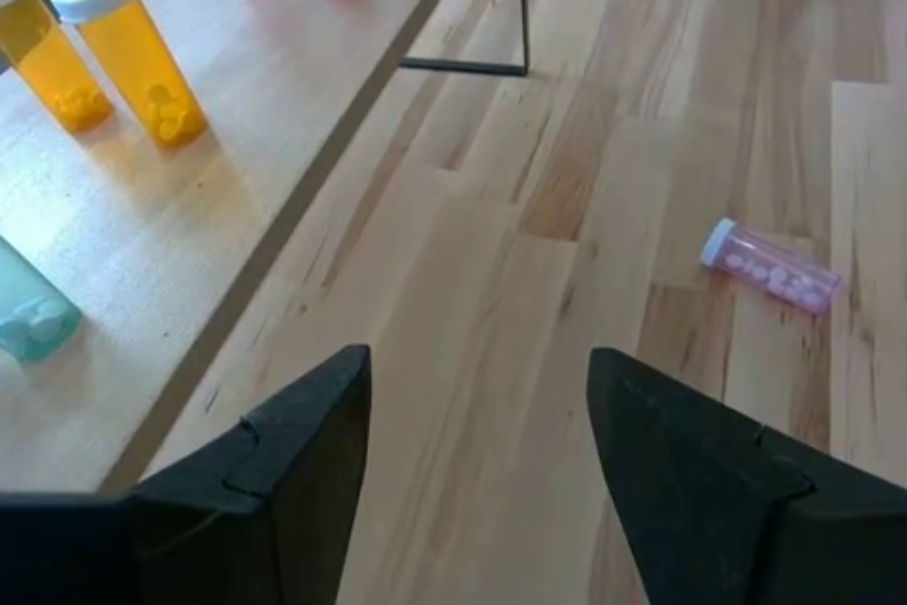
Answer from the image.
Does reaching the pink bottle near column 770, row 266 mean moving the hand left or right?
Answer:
right
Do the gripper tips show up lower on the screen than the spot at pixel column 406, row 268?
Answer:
yes
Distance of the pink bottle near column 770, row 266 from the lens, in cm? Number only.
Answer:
31.5
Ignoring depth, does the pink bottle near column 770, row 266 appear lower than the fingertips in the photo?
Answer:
no
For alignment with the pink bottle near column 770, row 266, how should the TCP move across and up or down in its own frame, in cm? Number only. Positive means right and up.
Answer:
16.2, -5.0
